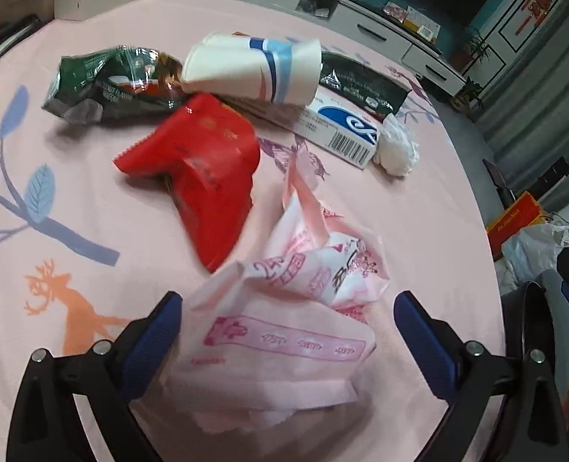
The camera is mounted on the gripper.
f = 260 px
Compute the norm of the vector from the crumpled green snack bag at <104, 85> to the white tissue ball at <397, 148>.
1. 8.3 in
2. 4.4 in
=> 1. 8.3 in
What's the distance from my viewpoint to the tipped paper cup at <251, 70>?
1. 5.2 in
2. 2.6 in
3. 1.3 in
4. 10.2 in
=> 1. 5.2 in
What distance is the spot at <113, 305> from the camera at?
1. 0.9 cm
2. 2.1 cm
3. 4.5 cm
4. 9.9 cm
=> 4. 9.9 cm
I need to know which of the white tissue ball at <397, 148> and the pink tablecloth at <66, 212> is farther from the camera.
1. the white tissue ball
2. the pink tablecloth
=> 1. the white tissue ball
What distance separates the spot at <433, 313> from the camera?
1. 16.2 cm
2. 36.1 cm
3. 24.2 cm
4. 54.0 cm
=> 1. 16.2 cm
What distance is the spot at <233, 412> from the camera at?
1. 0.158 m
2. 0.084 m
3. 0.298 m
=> 2. 0.084 m
